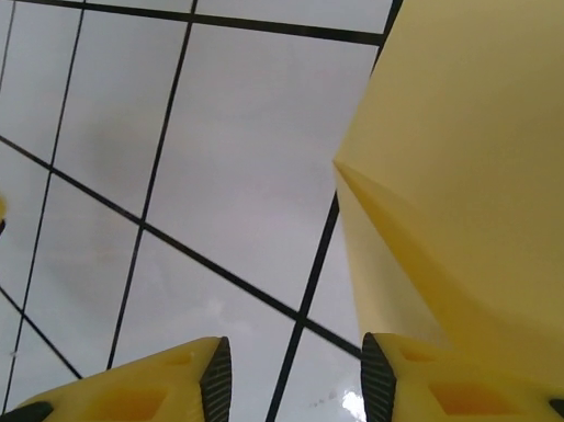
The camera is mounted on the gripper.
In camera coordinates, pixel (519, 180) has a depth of 11.5 centimeters.
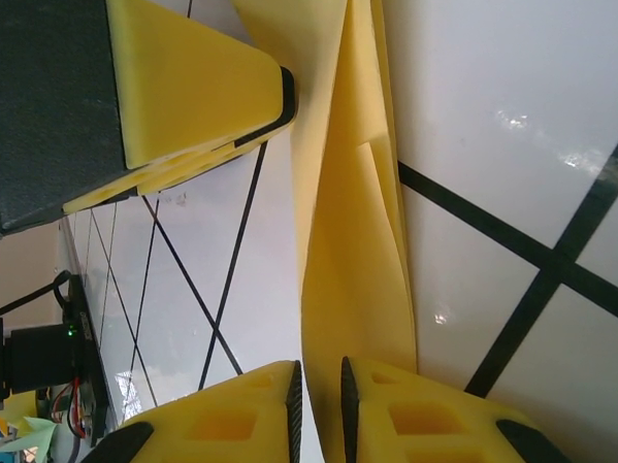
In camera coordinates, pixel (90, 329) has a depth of 43.4 centimeters.
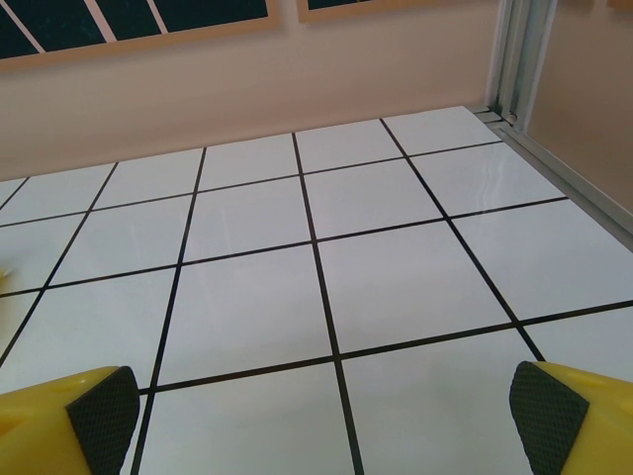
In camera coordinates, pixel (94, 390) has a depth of 7.7 centimeters.
